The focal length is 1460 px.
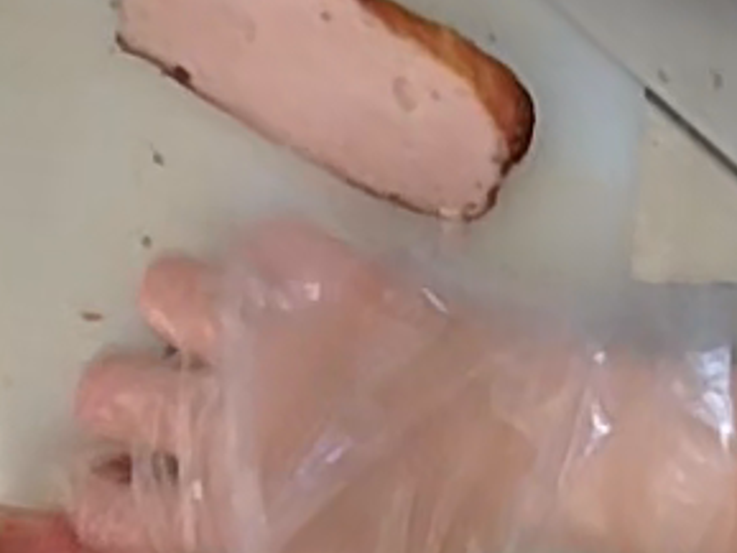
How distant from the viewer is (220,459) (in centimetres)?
36.7

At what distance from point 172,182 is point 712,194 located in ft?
0.52

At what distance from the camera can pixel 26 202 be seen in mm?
445

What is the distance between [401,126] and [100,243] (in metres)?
0.10

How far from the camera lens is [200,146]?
1.426 feet

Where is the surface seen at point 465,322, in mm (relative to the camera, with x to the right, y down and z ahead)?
(25, 12, 371)

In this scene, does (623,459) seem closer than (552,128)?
Yes

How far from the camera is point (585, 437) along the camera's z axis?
0.35 meters

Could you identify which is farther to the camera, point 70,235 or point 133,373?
point 70,235

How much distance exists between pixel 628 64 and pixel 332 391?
137 millimetres

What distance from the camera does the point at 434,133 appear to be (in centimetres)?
40.2

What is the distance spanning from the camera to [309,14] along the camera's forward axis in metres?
0.40

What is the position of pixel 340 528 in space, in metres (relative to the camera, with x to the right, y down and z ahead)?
(-0.007, 0.062, 0.362)

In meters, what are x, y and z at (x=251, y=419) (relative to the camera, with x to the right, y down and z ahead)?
(-0.029, 0.035, 0.366)

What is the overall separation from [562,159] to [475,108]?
4.5 cm

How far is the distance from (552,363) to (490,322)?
0.076 ft

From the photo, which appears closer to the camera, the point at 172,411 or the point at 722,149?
the point at 172,411

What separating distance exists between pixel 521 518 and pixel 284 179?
129 mm

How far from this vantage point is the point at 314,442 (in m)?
0.36

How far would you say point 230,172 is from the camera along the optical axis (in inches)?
17.01

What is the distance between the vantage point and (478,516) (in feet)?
1.21
